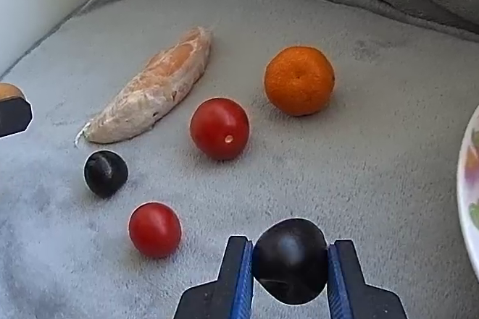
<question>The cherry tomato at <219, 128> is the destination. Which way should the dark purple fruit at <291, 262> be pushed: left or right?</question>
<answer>left</answer>
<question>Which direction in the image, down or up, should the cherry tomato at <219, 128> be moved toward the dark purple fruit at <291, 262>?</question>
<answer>down</answer>
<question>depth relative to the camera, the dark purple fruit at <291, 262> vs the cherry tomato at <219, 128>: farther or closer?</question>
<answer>closer</answer>
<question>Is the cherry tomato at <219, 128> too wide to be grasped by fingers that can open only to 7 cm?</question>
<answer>no</answer>
